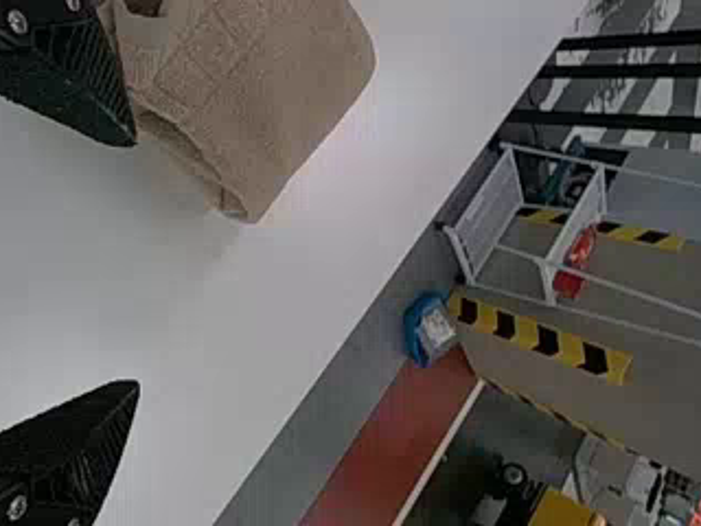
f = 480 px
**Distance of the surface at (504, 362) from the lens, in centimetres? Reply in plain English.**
The surface at (504, 362) is at a depth of 248.5 centimetres.

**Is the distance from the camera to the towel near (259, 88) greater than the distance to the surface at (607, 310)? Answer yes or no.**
no

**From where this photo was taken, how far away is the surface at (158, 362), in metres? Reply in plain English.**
The surface at (158, 362) has a depth from the camera of 0.351 metres.

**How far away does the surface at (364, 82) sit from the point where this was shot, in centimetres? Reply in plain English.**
The z-distance from the camera to the surface at (364, 82) is 36.9 centimetres.

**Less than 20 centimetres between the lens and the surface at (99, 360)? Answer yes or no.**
no

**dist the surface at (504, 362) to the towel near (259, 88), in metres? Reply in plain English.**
The vector from the surface at (504, 362) to the towel near (259, 88) has a length of 2.433 metres.

